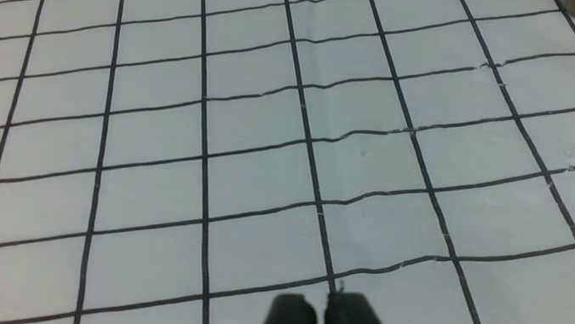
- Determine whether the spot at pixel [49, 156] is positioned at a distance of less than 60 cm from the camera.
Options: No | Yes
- Yes
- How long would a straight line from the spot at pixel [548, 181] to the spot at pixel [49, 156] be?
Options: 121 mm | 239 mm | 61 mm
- 239 mm
